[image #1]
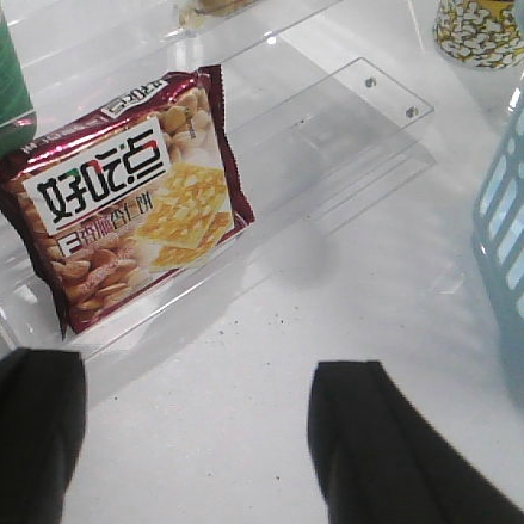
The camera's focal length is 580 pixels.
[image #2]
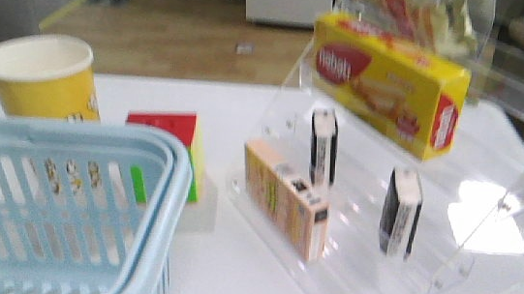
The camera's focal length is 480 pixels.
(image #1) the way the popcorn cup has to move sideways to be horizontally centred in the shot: left.
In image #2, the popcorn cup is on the left.
